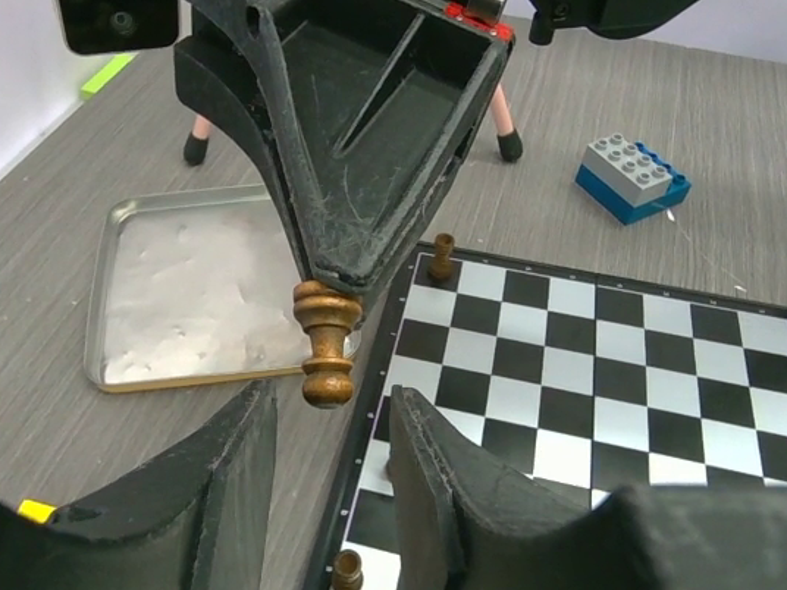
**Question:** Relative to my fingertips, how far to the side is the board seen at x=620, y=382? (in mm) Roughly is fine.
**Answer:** right: 180 mm

